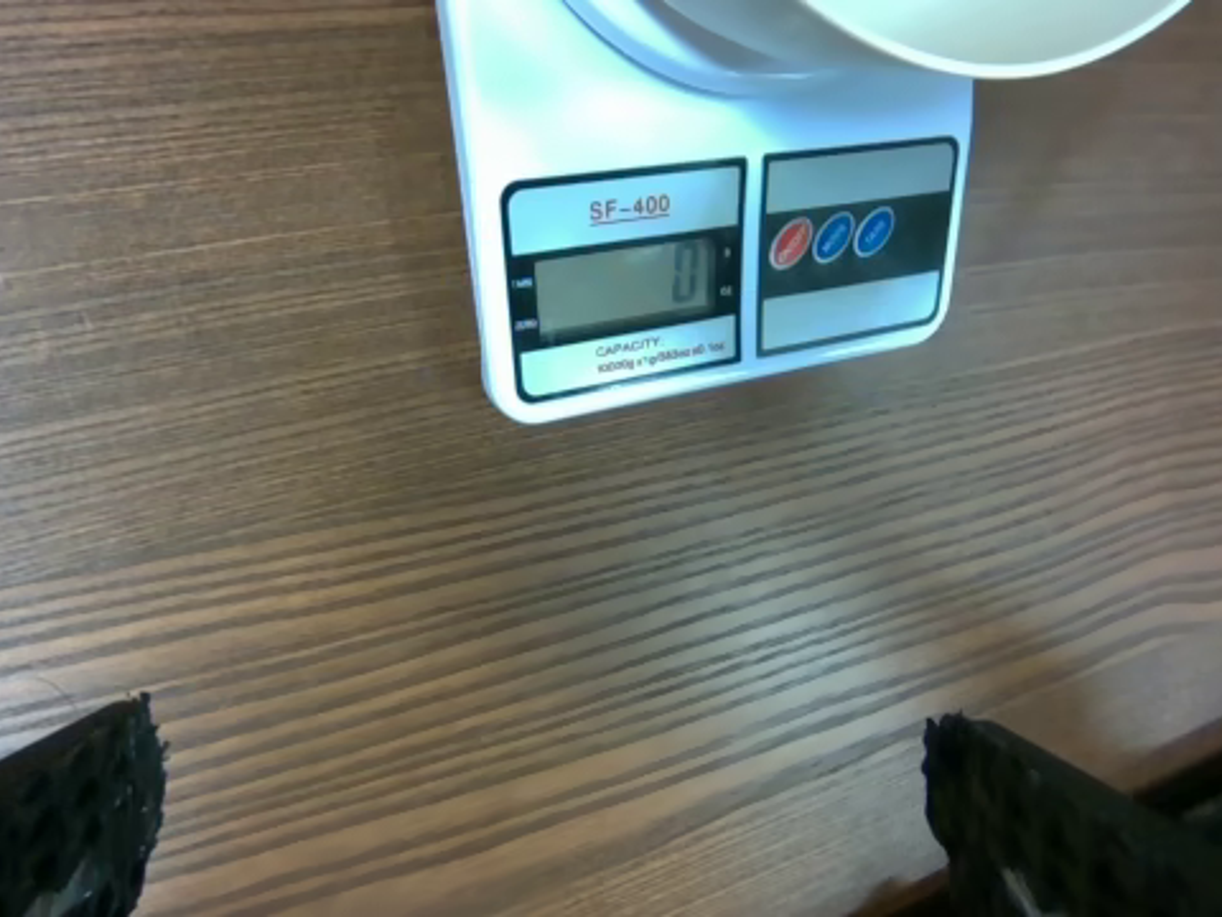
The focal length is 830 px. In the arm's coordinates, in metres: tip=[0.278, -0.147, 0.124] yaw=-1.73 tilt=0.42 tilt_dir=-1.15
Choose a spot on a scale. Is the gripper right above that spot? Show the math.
Scale: at (711, 189)
Where the gripper would land: (380, 475)
Error right in the image ~ 0.084 m
Error up in the image ~ 0.075 m
Image right, in the arm's axes = (cos(yaw), sin(yaw)) = (cos(-1.73), sin(-1.73)) = (-0.159, -0.987)
Image up, in the arm's axes = (-sin(yaw), cos(yaw)) = (0.987, -0.159)
Move = error right * image right + error up * image up = 0.084 * (-0.159, -0.987) + 0.075 * (0.987, -0.159) = (0.061, -0.095) m
Goal = tip + move = (0.278, -0.147) + (0.061, -0.095) = (0.339, -0.242) m
Distance to move = sqrt(0.061**2 + (-0.095)**2) = 0.113 m
Lined up (within 0.02 m)? 0.113 >= 0.02, so no
